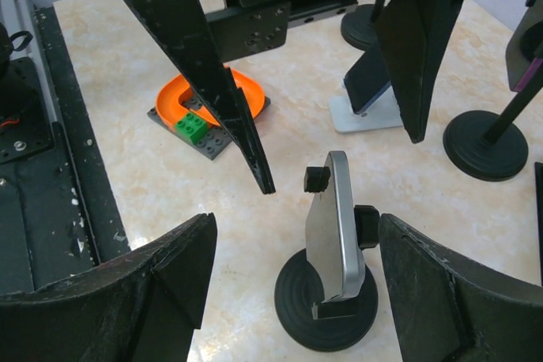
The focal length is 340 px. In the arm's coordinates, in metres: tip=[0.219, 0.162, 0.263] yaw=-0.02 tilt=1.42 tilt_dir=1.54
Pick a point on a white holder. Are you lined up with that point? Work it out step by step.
White holder: pixel (379, 117)
Going straight down, the gripper lands at: (291, 316)
Gap right in the picture ≈ 0.124 m
Gap up in the picture ≈ 0.269 m
Picture right, in the arm's axes = (cos(yaw), sin(yaw)) = (cos(-0.02), sin(-0.02)) = (1.000, -0.020)
Picture up, in the arm's axes = (-sin(yaw), cos(yaw)) = (0.020, 1.000)
Move = gap right × picture right + gap up × picture up = 0.124 × (1.000, -0.020) + 0.269 × (0.020, 1.000) = (0.129, 0.267) m
Target = tip + move = (0.219, 0.162) + (0.129, 0.267) = (0.348, 0.429) m
Distance to move = √(0.129² + 0.267²) = 0.297 m
Lined up (within 0.02 m)? 0.297 ≥ 0.02, so no
